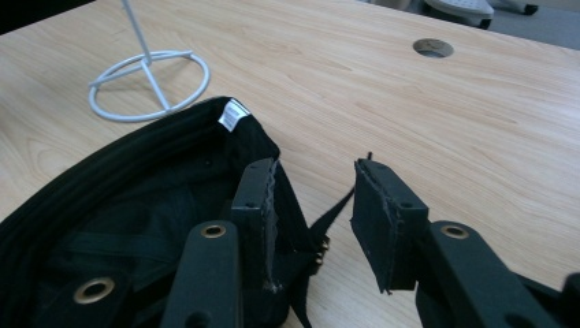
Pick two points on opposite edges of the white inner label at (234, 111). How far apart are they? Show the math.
Physical size ~ 1.9 cm
Edge pixels: (223, 124), (241, 105)
Size in pixels = sqrt((241 - 223)**2 + (124 - 105)**2) = 26 px
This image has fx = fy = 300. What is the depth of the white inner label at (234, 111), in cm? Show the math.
Distance = focal length * physical size / size in pixels = 300 * 1.9 / 26 = 21.9 cm
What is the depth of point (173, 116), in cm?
23.4
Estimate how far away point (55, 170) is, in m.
0.266
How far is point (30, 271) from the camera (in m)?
0.191
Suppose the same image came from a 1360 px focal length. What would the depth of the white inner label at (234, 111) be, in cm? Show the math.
Distance = focal length * physical size / size in pixels = 1360 * 1.9 / 26 = 99.4 cm
